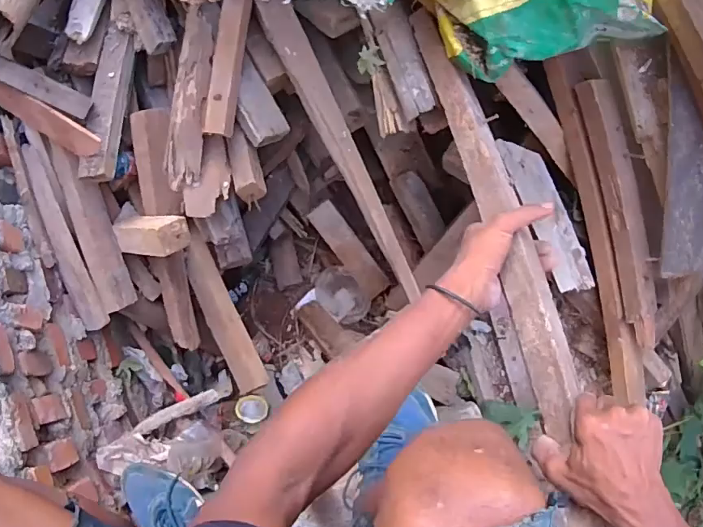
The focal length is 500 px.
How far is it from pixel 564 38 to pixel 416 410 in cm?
47.7

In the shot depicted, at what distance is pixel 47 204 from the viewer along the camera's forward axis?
77.6 cm

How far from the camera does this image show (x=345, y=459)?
348mm

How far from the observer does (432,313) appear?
0.41m

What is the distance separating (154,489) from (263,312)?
0.64 m

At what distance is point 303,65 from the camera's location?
2.481 ft

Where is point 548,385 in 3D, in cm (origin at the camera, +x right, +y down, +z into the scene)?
(17.3, 10.9, 40.7)

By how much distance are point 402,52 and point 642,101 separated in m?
0.34

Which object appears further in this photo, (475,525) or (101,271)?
(101,271)

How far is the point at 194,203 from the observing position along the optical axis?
2.603 ft

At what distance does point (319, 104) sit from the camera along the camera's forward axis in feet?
2.50

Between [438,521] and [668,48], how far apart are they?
0.65m

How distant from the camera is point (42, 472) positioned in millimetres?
563

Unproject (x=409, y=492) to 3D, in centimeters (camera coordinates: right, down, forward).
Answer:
(2.7, 10.9, 21.9)

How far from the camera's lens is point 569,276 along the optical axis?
0.71m

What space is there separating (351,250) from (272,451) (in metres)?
0.82

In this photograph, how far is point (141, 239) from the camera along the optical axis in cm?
77.6

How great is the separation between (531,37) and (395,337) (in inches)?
13.61

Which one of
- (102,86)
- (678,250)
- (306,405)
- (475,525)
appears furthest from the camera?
(102,86)

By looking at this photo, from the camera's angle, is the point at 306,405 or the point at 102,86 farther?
the point at 102,86

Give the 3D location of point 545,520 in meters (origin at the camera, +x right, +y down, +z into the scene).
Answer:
(0.094, 0.127, 0.208)

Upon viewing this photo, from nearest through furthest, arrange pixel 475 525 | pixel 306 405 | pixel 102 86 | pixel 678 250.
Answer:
pixel 475 525 → pixel 306 405 → pixel 678 250 → pixel 102 86

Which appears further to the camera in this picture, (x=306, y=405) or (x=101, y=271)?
(x=101, y=271)
